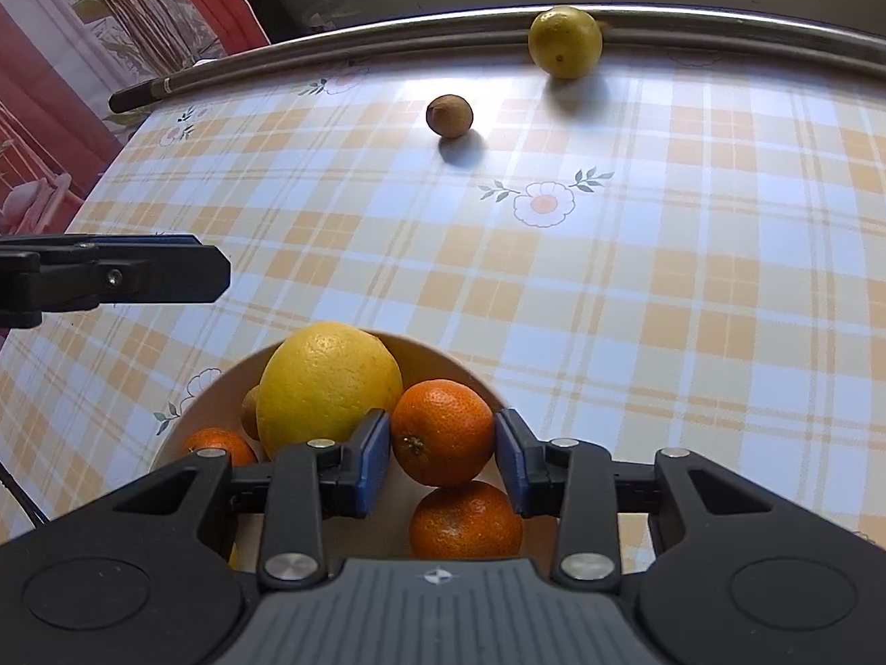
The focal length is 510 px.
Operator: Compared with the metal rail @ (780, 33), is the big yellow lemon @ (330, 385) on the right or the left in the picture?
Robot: Left
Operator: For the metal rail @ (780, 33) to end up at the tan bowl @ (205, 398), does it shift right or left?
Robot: Left
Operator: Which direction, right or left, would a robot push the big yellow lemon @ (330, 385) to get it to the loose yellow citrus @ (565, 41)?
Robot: Right
